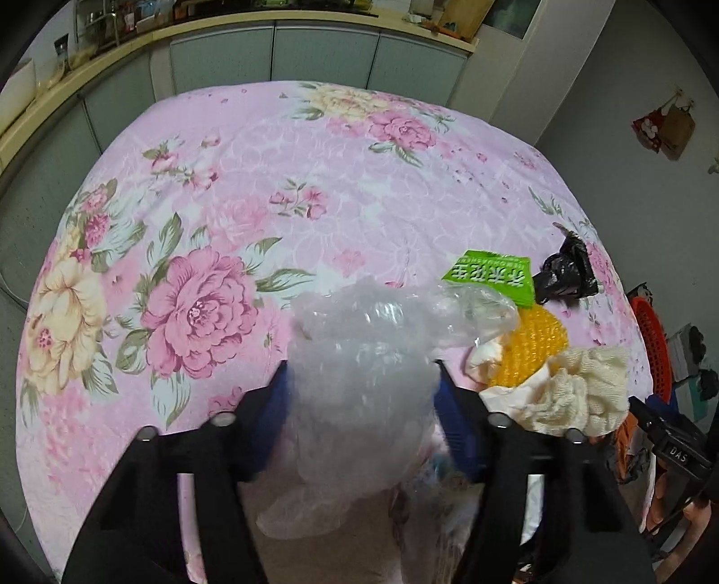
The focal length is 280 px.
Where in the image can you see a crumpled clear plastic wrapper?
(359, 354)

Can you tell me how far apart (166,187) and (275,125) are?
123 mm

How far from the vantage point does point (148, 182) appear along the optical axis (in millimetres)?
168

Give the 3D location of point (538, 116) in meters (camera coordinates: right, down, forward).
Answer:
(0.713, -0.723, 0.742)

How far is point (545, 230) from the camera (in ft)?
0.810

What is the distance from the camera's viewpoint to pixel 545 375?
114 millimetres

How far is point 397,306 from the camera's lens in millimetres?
136

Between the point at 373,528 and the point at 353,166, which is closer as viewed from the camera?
the point at 373,528

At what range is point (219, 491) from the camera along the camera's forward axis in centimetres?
4.7

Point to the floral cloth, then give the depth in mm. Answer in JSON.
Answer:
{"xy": [224, 179], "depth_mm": 185}

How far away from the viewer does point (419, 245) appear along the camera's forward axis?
19.4 cm

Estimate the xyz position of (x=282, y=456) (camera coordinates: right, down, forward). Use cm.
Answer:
(-3.7, 7.7, 11.6)

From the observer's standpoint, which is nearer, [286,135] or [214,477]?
[214,477]

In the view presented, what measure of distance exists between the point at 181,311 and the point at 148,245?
0.062m

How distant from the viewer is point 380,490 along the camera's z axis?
114mm

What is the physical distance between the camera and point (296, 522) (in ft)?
0.327

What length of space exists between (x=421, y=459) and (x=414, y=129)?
1.042 ft

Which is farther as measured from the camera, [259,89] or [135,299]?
[259,89]

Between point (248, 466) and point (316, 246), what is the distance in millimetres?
139
